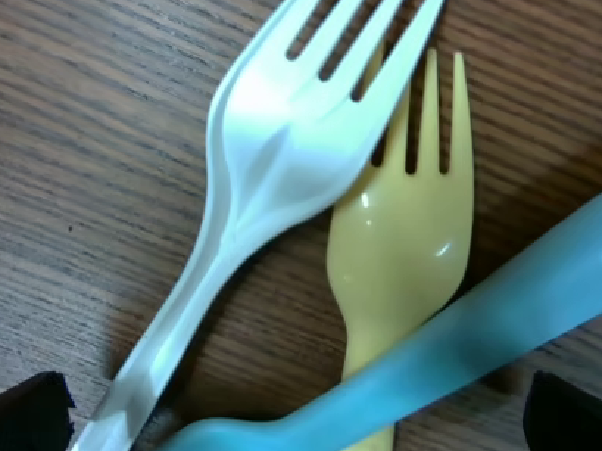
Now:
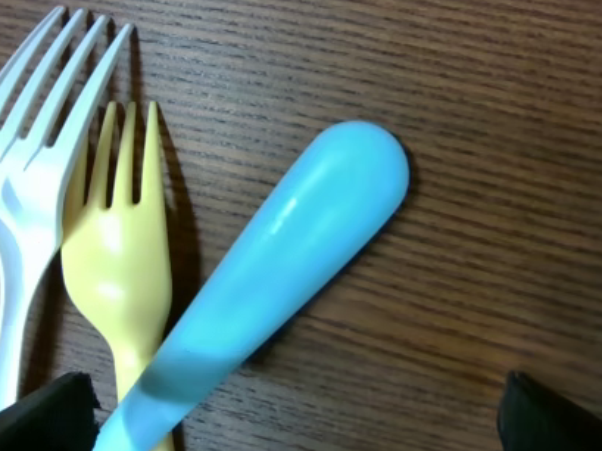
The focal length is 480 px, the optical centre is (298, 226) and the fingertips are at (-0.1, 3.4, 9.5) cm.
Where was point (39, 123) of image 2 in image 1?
[348, 64]
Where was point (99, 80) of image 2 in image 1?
[428, 22]
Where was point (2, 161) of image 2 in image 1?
[291, 102]
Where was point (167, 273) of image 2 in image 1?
[466, 257]
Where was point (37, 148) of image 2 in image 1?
[343, 98]
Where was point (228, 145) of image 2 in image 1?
[553, 128]
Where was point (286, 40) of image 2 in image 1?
out of view
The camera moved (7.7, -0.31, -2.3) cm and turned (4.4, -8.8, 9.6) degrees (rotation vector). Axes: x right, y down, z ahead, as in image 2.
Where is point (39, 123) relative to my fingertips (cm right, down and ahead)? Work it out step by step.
In image 1: (348, 64)
Lens distortion: small
With the camera's turn undone = (348, 64) rotated by (-4.4, 8.8, -9.6) degrees = (397, 89)
Disparity in x = 397 - 39 = 358 px
Pixels from centre = 397 - 298 = 99 px
Depth = (focal length × move right - pixels from centre × move ahead) / disparity = (480 × 7.7 - 99 × (-2.3)) / 358 = (3696 - (-227.7)) / 358 = 3923.7 / 358 = 11.0 cm
Right of the camera = (x - centre x) × depth / focal length = (39 - 298) × 11.0 / 480 = -5.9 cm
Down from the camera = (y - centre y) × depth / focal length = (123 - 226) × 11.0 / 480 = -2.4 cm
Offset = (right, down, depth) - fingertips = (-5.9, -2.4, 11.0) - (-0.1, 3.4, 9.5) = (-5.8, -5.8, 1.5) cm
Would the fingertips close on that exact spot? no
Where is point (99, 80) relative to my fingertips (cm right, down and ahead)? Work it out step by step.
In image 1: (428, 22)
Lens distortion: small
With the camera's turn undone = (428, 22) rotated by (-4.4, 8.8, -9.6) degrees = (471, 30)
Disparity in x = 471 - 99 = 372 px
Pixels from centre = 471 - 298 = 173 px
Depth = (focal length × move right - pixels from centre × move ahead) / disparity = (480 × 7.7 - 173 × (-2.3)) / 372 = (3696 - (-397.9)) / 372 = 4093.9 / 372 = 11.0 cm
Right of the camera = (x - centre x) × depth / focal length = (99 - 298) × 11.0 / 480 = -4.6 cm
Down from the camera = (y - centre y) × depth / focal length = (80 - 226) × 11.0 / 480 = -3.3 cm
Offset = (right, down, depth) - fingertips = (-4.6, -3.3, 11.0) - (-0.1, 3.4, 9.5) = (-4.5, -6.7, 1.5) cm
Would the fingertips close on that exact spot? no
